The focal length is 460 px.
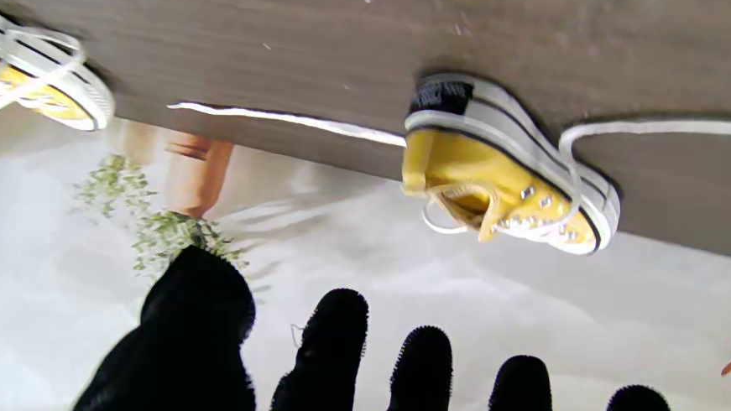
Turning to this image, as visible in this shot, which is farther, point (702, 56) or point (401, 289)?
point (401, 289)

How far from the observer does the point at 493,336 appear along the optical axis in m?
0.46

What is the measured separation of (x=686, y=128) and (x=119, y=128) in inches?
24.64

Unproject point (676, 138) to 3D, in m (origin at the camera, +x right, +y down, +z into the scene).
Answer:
(0.171, -0.036, 0.251)

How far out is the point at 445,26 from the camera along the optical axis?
21.7 cm

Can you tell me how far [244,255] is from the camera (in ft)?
1.81

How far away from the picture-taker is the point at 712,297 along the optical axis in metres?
0.41

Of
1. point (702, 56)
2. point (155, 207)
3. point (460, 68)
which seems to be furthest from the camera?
point (155, 207)

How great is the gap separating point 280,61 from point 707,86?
239 millimetres

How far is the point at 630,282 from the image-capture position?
42.7 cm

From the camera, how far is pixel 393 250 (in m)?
0.50

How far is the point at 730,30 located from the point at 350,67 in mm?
190

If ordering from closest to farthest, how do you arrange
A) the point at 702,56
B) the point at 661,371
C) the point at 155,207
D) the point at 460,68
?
the point at 702,56 < the point at 460,68 < the point at 661,371 < the point at 155,207

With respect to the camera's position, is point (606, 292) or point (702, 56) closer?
point (702, 56)

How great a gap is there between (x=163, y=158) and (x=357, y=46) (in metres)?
0.42

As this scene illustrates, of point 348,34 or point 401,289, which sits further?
point 401,289

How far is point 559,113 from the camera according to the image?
264 millimetres

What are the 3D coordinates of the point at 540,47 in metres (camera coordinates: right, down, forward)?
(0.078, -0.069, 0.210)

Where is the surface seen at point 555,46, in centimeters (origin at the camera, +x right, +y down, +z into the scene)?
(8.3, -6.8, 20.5)

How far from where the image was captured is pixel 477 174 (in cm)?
23.8

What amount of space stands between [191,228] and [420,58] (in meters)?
0.42

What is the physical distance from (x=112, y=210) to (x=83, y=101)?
0.702 feet

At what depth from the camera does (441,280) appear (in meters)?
0.48
